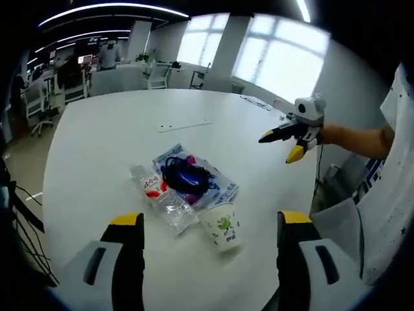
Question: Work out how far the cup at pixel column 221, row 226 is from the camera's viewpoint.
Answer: About 20.4 centimetres from the camera.

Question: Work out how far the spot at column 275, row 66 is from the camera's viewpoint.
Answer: About 200.3 centimetres from the camera.

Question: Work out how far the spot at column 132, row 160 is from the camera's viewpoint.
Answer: About 32.7 centimetres from the camera.

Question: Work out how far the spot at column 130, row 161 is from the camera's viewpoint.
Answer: About 32.1 centimetres from the camera.

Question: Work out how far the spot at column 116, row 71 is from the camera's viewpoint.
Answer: About 70.6 centimetres from the camera.

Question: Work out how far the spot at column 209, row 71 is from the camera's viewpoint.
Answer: About 298.0 centimetres from the camera.

